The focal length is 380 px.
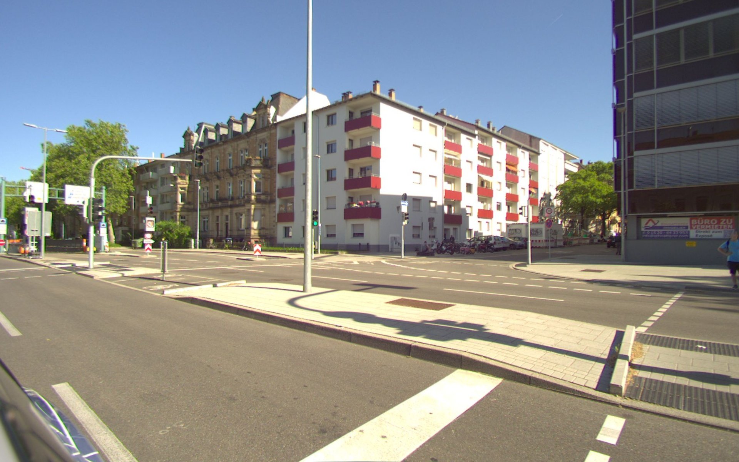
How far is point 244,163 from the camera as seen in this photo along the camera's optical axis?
4497 cm

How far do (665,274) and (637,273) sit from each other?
3.37 feet

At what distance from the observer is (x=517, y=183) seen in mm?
56961

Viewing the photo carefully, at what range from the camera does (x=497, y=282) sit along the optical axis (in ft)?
44.8

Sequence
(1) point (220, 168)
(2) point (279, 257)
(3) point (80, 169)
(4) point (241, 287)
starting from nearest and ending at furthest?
(4) point (241, 287) < (2) point (279, 257) < (1) point (220, 168) < (3) point (80, 169)

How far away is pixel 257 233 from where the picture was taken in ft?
144

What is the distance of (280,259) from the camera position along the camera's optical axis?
31.2 metres

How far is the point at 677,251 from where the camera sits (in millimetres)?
20826

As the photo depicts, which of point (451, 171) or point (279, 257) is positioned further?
point (451, 171)

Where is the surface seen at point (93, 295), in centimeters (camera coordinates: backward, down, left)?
(-1056, 176, 744)

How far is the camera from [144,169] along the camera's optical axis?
2682 inches

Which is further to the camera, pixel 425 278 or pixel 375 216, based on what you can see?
pixel 375 216

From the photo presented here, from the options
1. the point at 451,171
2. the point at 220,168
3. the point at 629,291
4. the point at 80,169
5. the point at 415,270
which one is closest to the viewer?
the point at 629,291

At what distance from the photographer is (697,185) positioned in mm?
20077

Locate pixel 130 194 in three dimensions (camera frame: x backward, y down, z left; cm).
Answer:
(-6292, -564, 3825)

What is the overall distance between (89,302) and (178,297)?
6.72ft

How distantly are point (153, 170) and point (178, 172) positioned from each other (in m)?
10.5

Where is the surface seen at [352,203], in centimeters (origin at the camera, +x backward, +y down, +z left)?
(-3803, -258, 109)

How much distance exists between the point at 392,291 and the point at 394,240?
26008 mm

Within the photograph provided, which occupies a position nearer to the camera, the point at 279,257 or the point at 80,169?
the point at 279,257

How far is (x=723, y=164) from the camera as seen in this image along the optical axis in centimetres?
1934

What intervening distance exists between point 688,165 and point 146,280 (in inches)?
1034

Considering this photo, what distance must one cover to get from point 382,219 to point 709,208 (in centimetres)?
2281
